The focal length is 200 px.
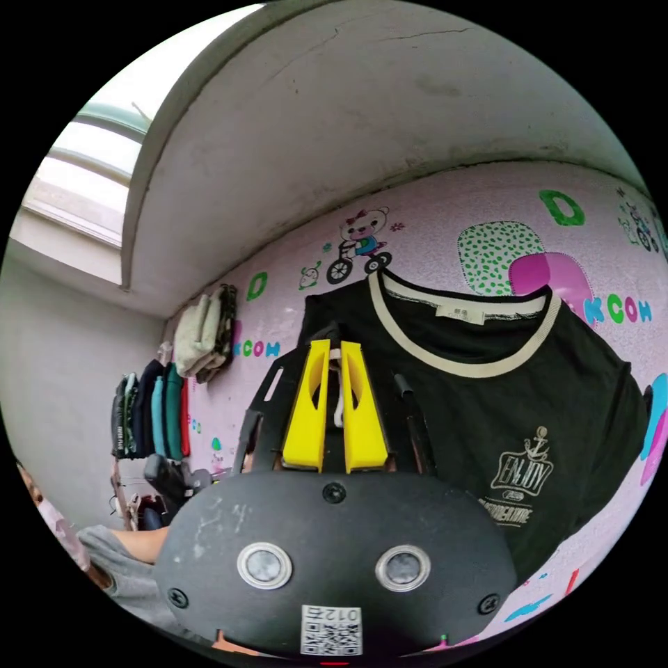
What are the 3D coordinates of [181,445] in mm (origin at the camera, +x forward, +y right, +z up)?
(625, -647, -453)

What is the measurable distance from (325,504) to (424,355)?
0.246m

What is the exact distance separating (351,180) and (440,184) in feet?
0.669

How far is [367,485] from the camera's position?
0.149 feet

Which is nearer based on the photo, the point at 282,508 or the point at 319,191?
the point at 282,508

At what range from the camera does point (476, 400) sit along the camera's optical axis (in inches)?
7.83

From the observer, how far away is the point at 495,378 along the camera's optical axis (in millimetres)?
191

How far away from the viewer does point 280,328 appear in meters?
0.450

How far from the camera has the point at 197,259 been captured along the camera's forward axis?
682 mm

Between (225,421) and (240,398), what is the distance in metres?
0.110

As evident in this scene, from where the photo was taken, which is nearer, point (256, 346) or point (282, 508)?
point (282, 508)

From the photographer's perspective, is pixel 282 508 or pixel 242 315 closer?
pixel 282 508

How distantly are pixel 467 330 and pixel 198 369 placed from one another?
2.261 feet

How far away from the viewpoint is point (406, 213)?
0.329m

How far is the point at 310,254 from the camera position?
0.457 m

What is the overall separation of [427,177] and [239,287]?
2.160 feet

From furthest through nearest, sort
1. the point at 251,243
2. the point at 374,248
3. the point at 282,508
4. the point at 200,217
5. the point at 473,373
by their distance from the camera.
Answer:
1. the point at 251,243
2. the point at 200,217
3. the point at 374,248
4. the point at 473,373
5. the point at 282,508

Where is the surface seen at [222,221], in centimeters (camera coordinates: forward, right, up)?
(49.7, -34.5, 37.4)

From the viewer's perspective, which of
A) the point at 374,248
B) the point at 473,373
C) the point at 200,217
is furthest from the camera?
the point at 200,217

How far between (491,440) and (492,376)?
0.080 meters

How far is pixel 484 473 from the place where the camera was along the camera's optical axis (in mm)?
166

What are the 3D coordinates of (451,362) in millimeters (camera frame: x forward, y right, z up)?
(228, 157, -29)

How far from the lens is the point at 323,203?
1.472 feet
